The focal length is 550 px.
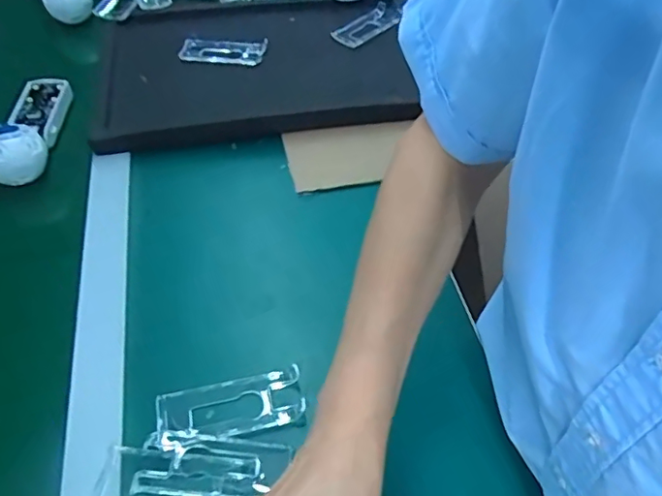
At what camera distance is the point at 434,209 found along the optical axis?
0.34 m

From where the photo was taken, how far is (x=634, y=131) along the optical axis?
193 mm

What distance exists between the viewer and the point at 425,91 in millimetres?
331

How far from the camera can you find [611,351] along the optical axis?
0.23 meters

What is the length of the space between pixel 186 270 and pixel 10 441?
39.7cm

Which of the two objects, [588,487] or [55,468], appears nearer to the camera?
[588,487]

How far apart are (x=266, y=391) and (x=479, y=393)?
17.3cm

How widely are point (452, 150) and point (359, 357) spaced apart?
0.445 feet

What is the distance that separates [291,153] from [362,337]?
0.35 m

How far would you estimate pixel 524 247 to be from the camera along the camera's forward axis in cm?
27.5

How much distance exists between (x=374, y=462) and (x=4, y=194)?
54.0 centimetres

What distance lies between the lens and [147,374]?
44.4 cm

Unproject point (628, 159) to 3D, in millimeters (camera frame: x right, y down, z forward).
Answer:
(110, -33, 198)

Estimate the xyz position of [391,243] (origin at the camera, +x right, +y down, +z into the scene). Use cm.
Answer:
(3.7, -0.3, 33.1)

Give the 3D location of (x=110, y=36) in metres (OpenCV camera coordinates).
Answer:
(-0.320, -0.310, 0.817)

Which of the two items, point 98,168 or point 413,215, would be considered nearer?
point 413,215

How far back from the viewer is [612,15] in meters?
0.20

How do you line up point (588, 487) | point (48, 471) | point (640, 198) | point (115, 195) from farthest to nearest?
point (48, 471)
point (115, 195)
point (588, 487)
point (640, 198)

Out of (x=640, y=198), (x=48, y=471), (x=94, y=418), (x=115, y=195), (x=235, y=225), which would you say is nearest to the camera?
(x=640, y=198)

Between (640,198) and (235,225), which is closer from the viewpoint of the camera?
(640,198)

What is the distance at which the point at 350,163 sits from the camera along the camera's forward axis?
612mm

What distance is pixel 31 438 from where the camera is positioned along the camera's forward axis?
0.73 meters

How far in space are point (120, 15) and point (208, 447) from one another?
2.143 ft
